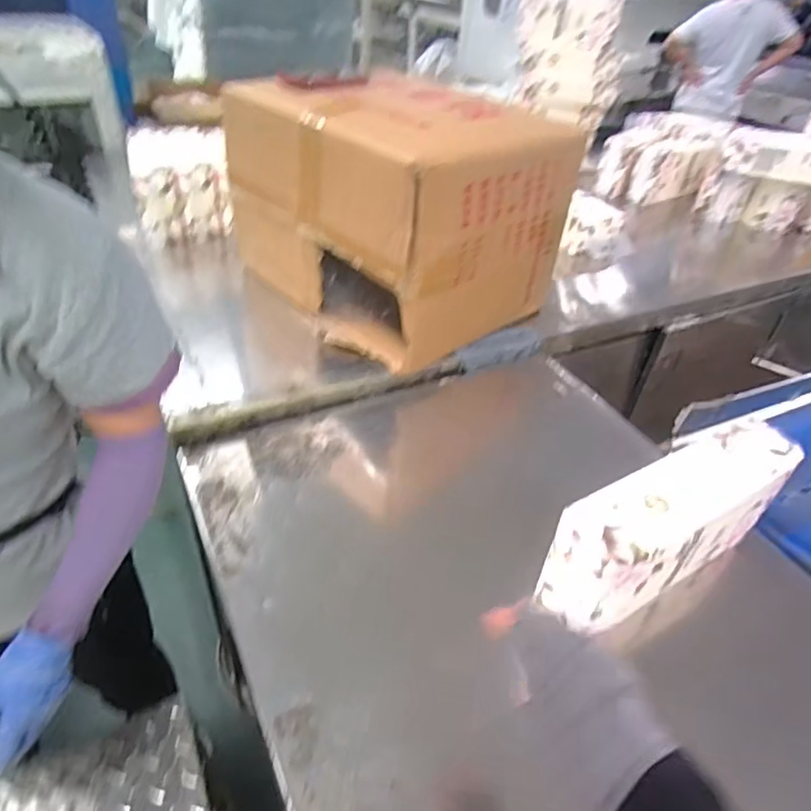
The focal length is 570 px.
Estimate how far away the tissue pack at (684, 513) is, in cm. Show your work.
Endpoints: (537, 603), (783, 436)
Real size ≈ 36.9 cm
Size in the image = √((783 − 537)² + (603 − 436)²) = 297 px
Depth = focal length × real size / size in the image = 570 × 36.9 / 297 = 70.8 cm
